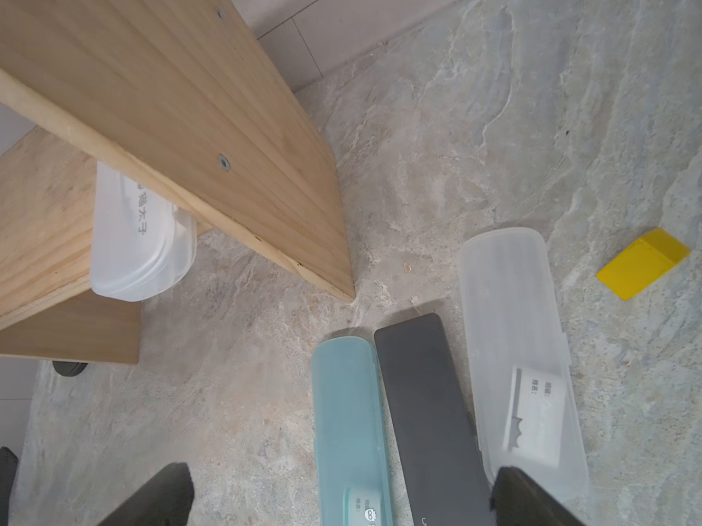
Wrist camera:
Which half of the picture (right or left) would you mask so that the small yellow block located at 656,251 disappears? right
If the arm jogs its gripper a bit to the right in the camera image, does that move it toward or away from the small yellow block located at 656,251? toward
